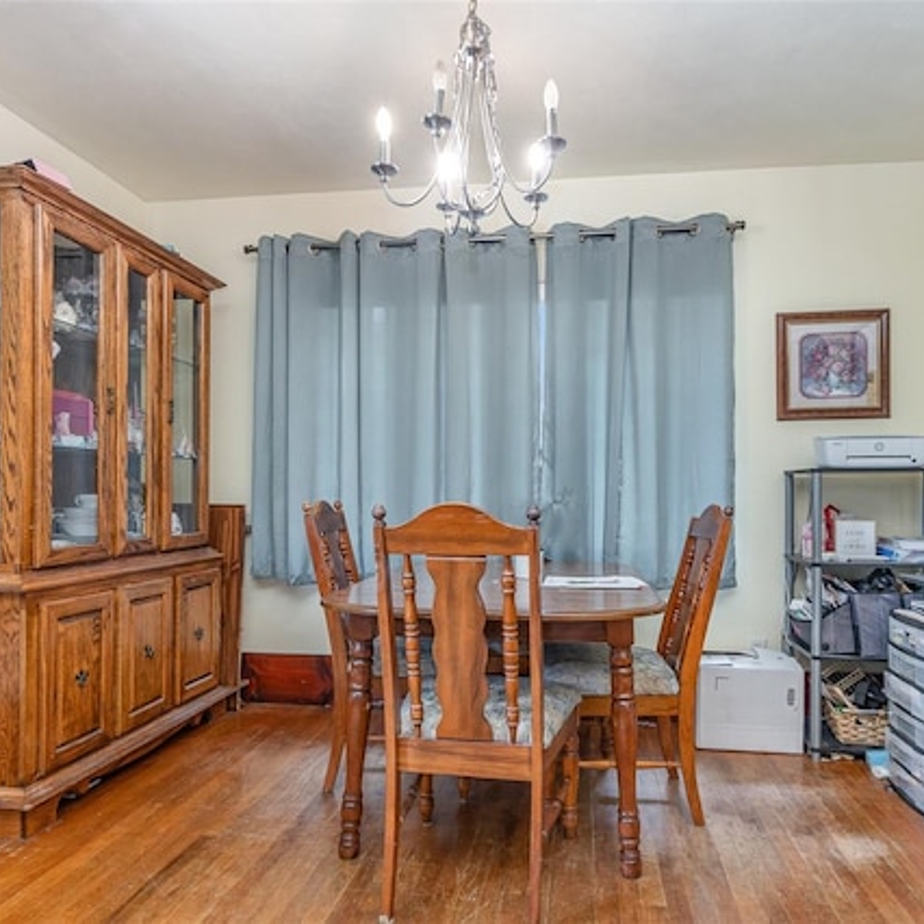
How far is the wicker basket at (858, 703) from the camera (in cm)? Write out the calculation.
Edge pixels: (858, 666), (858, 750)
Actual span: about 32.8 cm
Span in pixels = 750 - 666 = 84 px
Focal length: about 720 px
Distance = focal length * actual span / span in pixels = 720 * 32.8 / 84 = 281.1 cm
